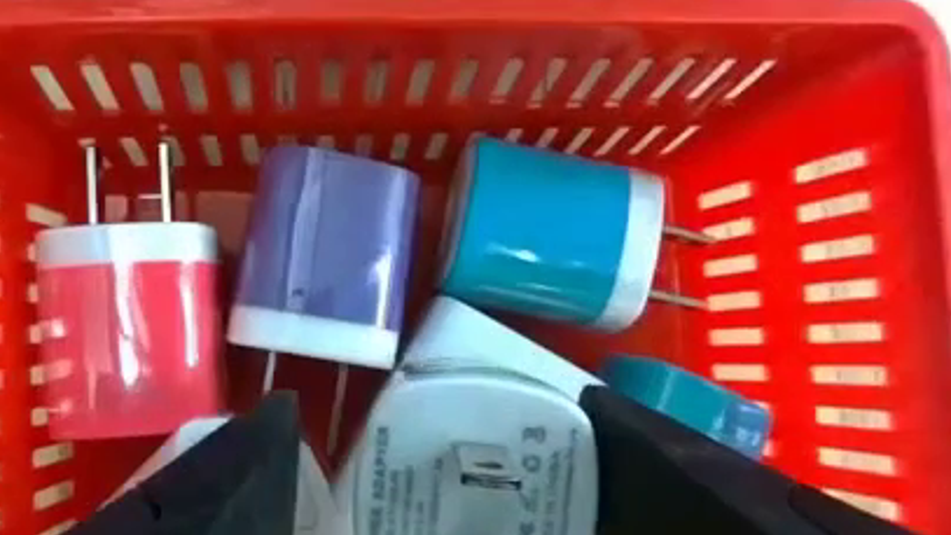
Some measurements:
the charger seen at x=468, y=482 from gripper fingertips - 1.1cm
